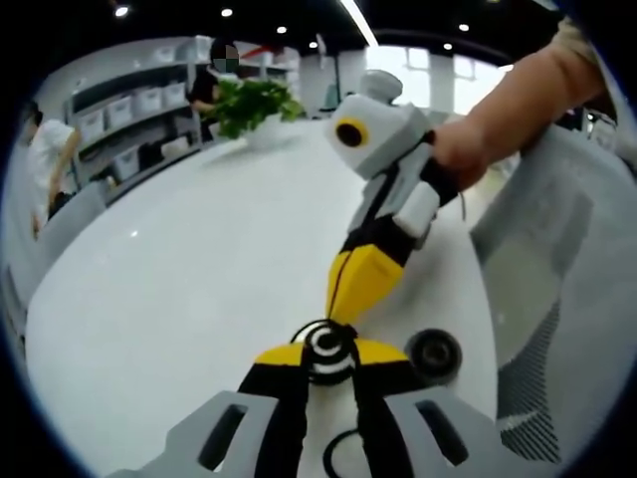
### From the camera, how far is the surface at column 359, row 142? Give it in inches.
5.8

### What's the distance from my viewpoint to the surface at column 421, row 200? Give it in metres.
0.107

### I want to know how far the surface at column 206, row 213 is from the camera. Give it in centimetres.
32.6

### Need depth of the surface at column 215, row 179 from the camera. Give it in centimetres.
48.1

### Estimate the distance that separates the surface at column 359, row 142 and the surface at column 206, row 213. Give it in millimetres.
295

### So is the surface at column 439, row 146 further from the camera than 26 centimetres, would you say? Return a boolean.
False

